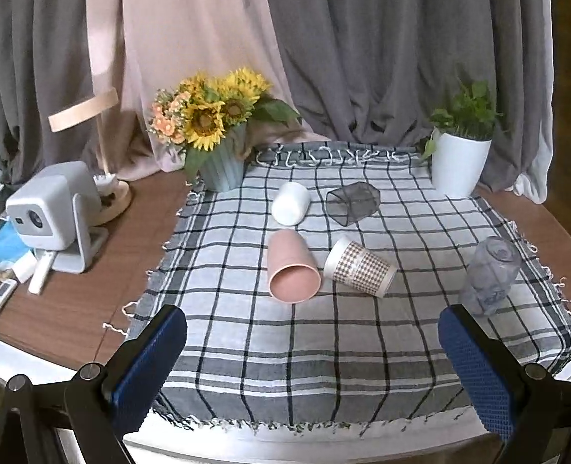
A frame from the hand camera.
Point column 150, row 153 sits 83.4 centimetres from the camera.
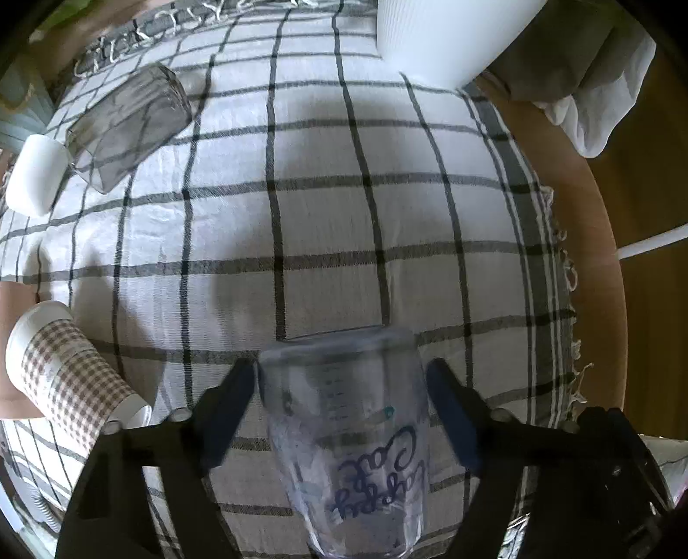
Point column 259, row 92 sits 17.2 centimetres from the camera.
